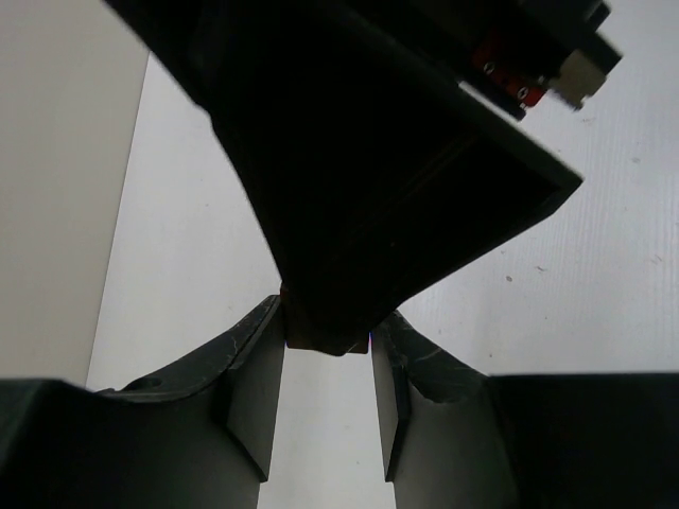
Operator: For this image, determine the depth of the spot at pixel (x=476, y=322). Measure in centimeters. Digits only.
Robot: 37.6
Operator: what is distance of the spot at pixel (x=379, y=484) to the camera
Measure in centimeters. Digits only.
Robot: 38.6
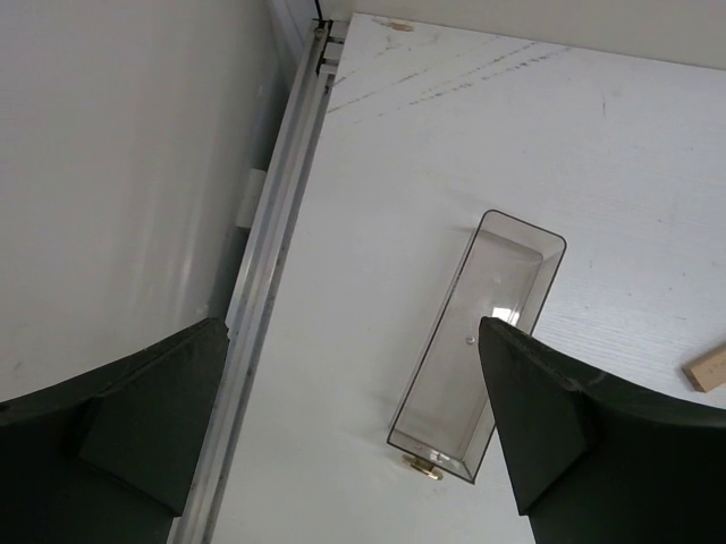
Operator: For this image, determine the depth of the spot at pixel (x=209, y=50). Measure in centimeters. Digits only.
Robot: 41.0
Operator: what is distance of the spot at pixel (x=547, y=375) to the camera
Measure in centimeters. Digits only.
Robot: 9.1
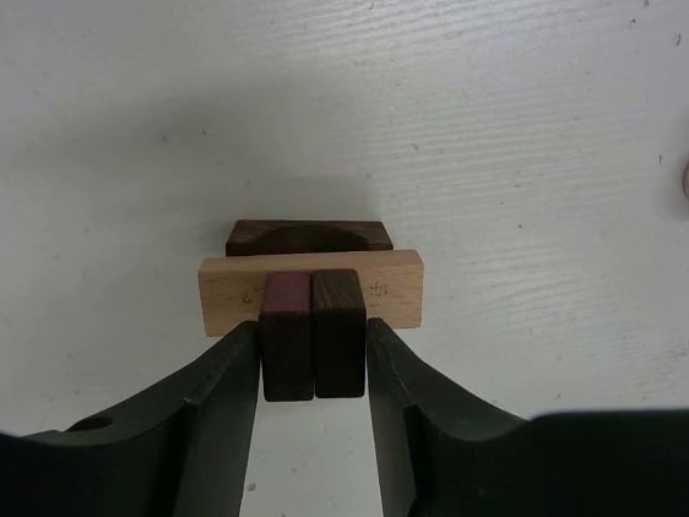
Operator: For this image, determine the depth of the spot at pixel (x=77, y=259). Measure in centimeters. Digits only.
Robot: 19.7
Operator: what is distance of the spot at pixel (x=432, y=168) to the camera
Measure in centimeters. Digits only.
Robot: 19.4
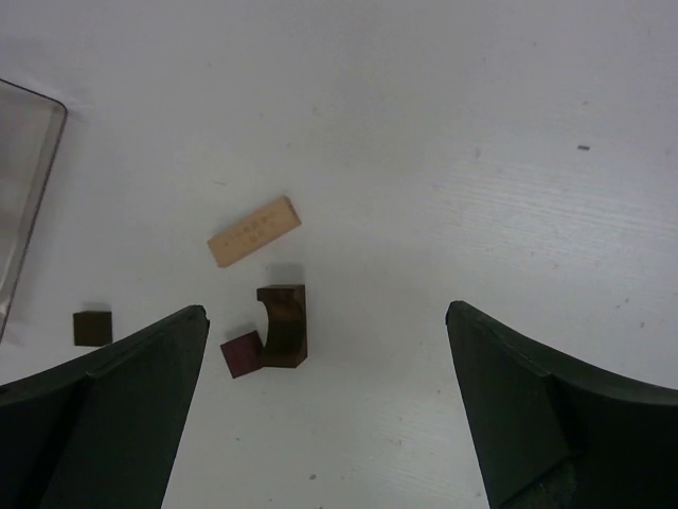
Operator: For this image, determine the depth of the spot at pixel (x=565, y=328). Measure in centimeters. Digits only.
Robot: 29.8
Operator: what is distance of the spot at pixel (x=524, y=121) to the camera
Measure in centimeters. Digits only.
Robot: 29.9
